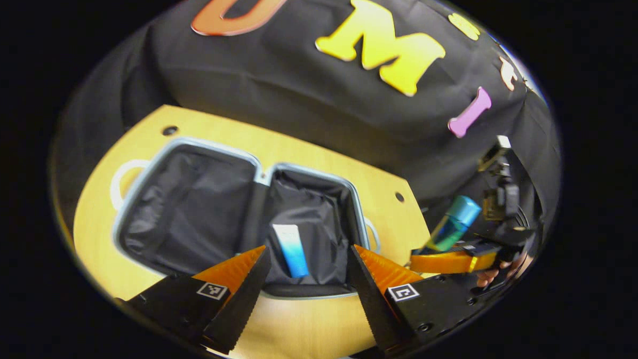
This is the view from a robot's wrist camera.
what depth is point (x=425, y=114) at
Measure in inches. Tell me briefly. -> Point (x=425, y=114) is at a depth of 18.6 in.
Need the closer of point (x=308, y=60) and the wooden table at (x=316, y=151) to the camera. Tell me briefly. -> Of point (x=308, y=60) and the wooden table at (x=316, y=151), the lower depth value goes to point (x=308, y=60).
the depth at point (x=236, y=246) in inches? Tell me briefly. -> The depth of point (x=236, y=246) is 9.1 in.
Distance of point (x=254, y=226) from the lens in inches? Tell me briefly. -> Point (x=254, y=226) has a depth from the camera of 10.0 in.
